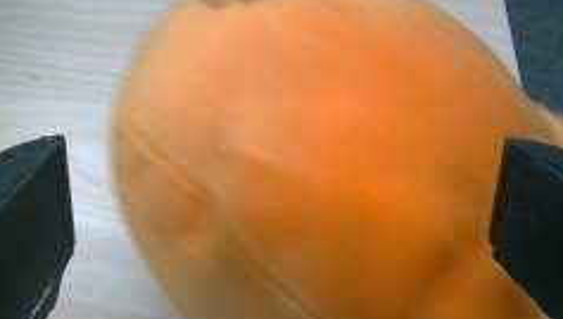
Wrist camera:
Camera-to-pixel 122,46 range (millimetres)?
About 280 mm
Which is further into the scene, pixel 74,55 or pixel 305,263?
Pixel 74,55
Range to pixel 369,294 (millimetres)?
About 117 mm
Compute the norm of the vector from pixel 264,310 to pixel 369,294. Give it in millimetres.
About 25 mm
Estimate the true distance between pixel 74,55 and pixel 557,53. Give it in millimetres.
About 1194 mm
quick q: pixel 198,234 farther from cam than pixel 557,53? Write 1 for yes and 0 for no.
0
